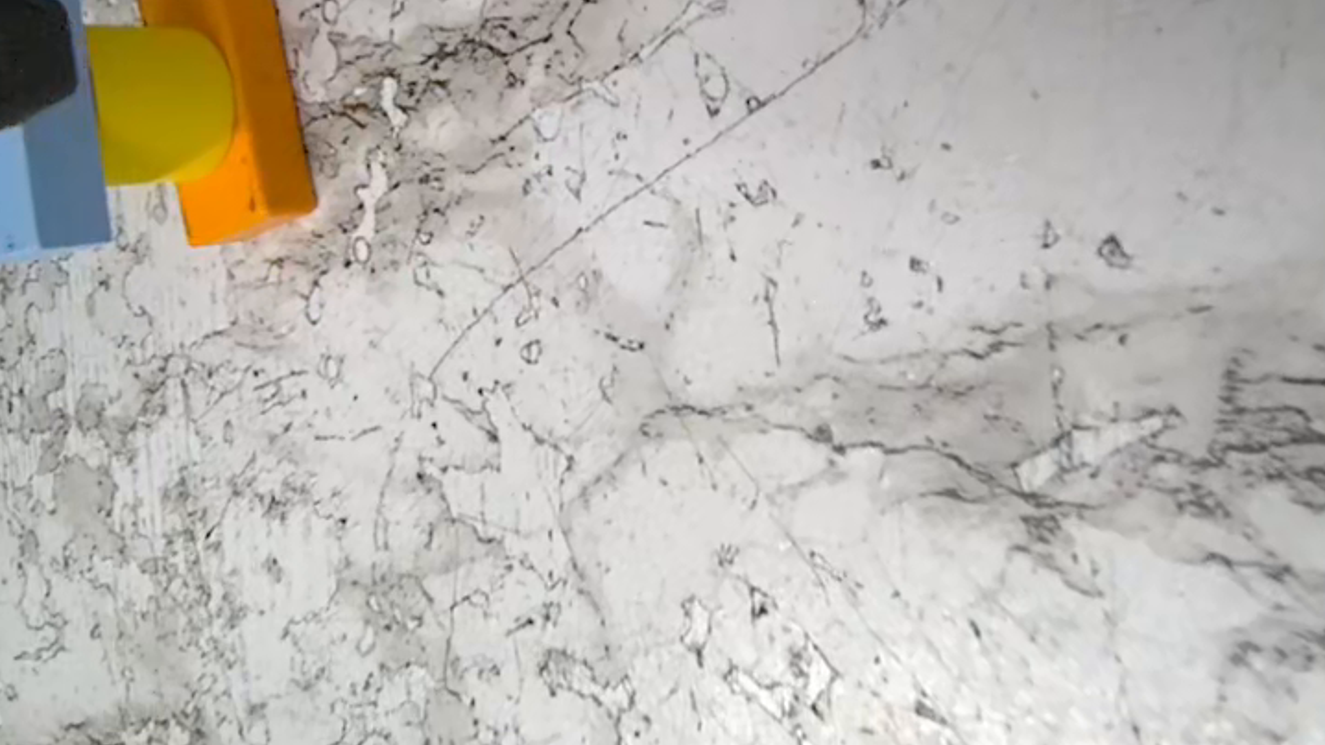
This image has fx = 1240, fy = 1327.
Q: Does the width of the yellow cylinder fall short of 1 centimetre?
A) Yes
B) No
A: B
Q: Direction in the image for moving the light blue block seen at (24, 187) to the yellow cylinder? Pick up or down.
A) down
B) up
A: B
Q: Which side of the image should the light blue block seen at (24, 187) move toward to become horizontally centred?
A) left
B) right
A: B
